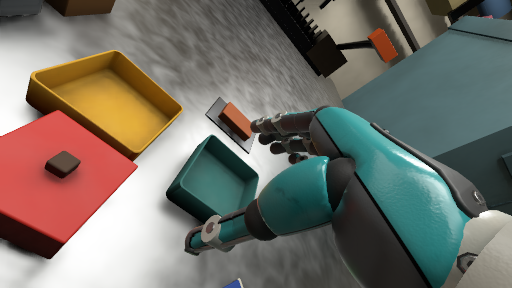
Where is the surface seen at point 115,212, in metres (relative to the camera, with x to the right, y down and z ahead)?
(-0.166, 0.081, 0.239)

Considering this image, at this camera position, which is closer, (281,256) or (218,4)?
(281,256)

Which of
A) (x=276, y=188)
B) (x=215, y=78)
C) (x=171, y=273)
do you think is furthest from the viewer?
(x=215, y=78)

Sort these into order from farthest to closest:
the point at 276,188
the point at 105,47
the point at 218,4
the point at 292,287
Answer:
the point at 218,4 > the point at 292,287 > the point at 105,47 > the point at 276,188

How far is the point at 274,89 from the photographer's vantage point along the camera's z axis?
2.976ft

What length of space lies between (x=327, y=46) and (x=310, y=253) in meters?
2.09

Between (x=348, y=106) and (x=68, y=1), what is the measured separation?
2703mm

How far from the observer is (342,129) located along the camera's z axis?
0.07 meters

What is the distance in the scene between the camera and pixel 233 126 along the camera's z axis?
48.1cm

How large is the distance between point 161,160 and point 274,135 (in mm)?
243

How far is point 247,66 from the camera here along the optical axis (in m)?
0.81

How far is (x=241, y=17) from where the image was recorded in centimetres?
113.1

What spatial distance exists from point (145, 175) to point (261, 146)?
32.9cm

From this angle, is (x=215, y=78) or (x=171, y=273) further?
(x=215, y=78)

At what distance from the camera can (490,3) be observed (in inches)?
106.81

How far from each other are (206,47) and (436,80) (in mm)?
2147

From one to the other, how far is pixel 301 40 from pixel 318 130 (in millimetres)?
2325

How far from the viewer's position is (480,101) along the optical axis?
1399 mm

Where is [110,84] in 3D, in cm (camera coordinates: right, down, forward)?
(-22.7, -9.3, 31.7)

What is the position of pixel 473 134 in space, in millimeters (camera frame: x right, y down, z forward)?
(1382, -60, 1287)

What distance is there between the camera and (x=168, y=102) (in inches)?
13.58

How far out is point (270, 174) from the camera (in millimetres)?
526

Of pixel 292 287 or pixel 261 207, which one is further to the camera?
pixel 292 287
